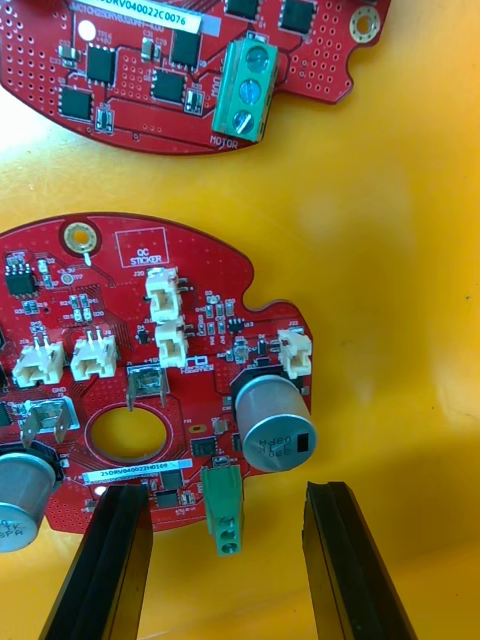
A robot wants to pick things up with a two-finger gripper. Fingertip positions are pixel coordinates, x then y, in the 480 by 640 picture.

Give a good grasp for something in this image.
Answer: [[190, 310], [333, 465]]

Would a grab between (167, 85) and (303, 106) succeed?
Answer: Yes

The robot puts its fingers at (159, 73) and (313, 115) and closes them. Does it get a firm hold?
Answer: Yes

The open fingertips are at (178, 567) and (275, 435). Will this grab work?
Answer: No

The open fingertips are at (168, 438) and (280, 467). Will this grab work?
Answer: No

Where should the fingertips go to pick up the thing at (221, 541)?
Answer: [[161, 504], [275, 495]]

